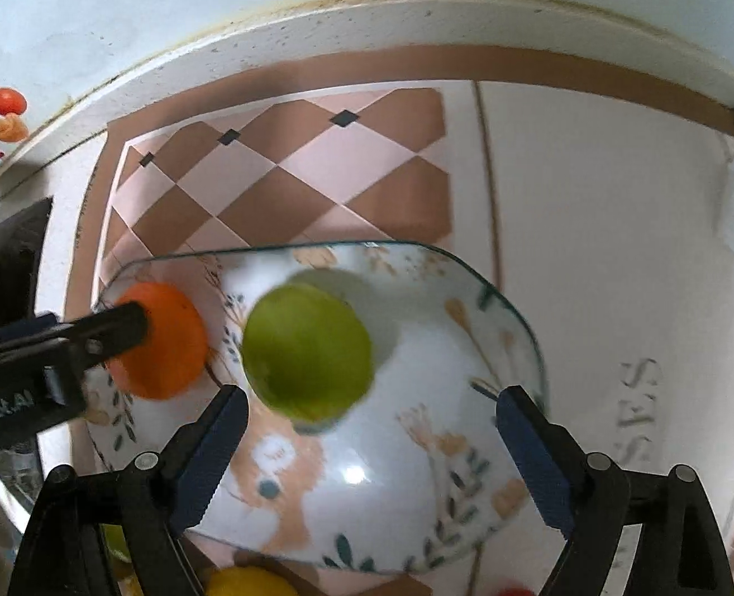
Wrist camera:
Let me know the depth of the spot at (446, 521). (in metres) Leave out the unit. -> 0.136
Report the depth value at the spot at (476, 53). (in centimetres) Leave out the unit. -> 18.1
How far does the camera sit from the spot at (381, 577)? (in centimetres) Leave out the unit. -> 15.2
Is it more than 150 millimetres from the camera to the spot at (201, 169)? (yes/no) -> Yes
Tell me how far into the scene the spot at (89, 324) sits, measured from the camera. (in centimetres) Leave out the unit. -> 9.1
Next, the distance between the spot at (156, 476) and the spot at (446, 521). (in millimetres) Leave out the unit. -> 130
